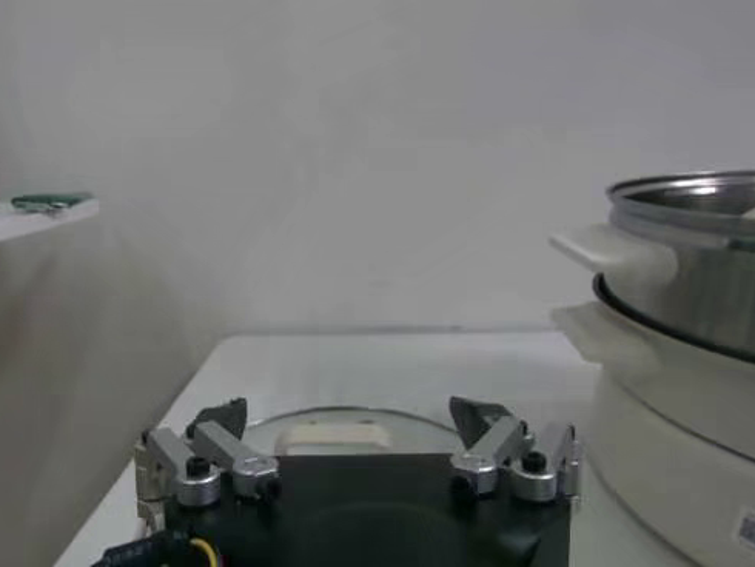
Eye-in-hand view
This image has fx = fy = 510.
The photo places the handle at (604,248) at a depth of 0.314 meters.
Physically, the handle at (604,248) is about 0.079 meters in length.
